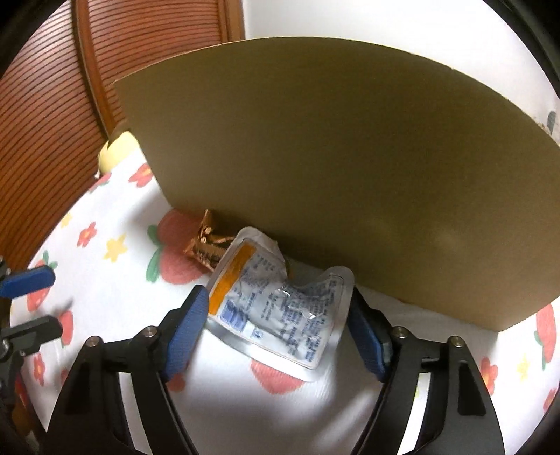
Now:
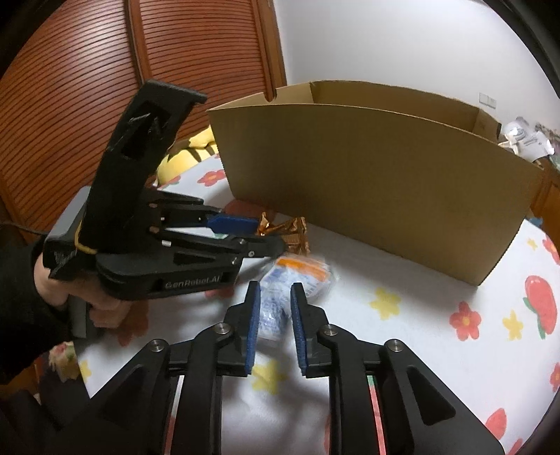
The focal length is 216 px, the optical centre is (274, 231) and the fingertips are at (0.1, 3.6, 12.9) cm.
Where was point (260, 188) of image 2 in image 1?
[198, 196]
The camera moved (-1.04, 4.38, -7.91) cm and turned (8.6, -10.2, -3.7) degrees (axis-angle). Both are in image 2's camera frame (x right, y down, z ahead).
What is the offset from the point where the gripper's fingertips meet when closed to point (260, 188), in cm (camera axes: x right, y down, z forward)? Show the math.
Same point in image 1: (198, 196)
Lens distortion: small
Corrected for the turn = (198, 196) rotated by (-8.6, 10.2, 3.7) degrees = (241, 226)
Disparity in y = 226 - 188 = 38 px
Pixels from centre = 226 - 231 = -5 px
Depth = (focal length × move down - pixels from centre × move ahead) / disparity = (216 × 4.38 - (-5) × (-7.91)) / 38 = (946.08 - 39.55) / 38 = 906.53 / 38 = 23.9 cm
Right of the camera ≈ -1.5 cm
Down from the camera ≈ -4.9 cm
Offset = (right, down, depth) - fingertips = (-1.5, -4.9, 23.9) - (0.1, 3.6, 12.9) = (-1.6, -8.5, 11.0) cm
Between the fingers? no
